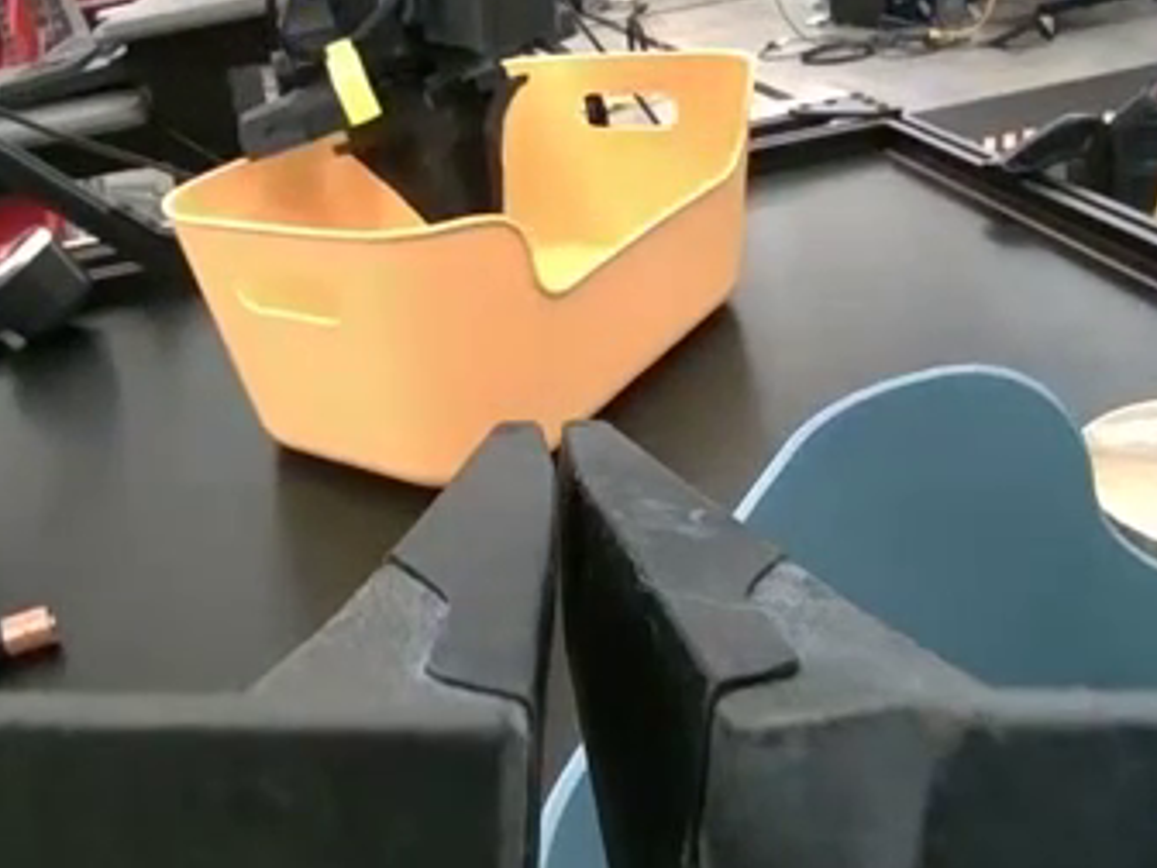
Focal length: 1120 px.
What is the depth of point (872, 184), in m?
0.722
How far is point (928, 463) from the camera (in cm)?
22.8
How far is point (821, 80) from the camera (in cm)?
367.1
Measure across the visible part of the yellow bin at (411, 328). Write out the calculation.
Actual size ~ 25.4 cm
Edges: (236, 360), (745, 176)
Size in the image = sqrt((745 - 236)**2 + (360 - 176)**2) = 541 px
